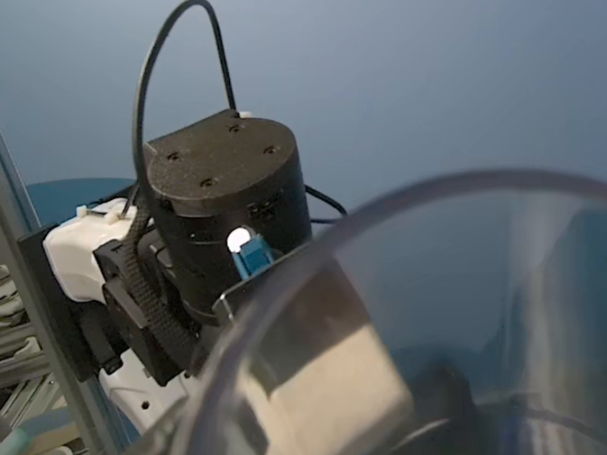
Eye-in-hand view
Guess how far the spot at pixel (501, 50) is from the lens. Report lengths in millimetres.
~681 mm
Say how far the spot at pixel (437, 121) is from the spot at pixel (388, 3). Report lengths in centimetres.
~14.9 cm
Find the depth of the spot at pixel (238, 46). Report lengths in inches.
~27.5 in
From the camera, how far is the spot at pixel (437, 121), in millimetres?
~721 mm
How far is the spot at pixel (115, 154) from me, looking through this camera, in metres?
~0.758 m
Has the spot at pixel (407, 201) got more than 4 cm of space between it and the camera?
yes
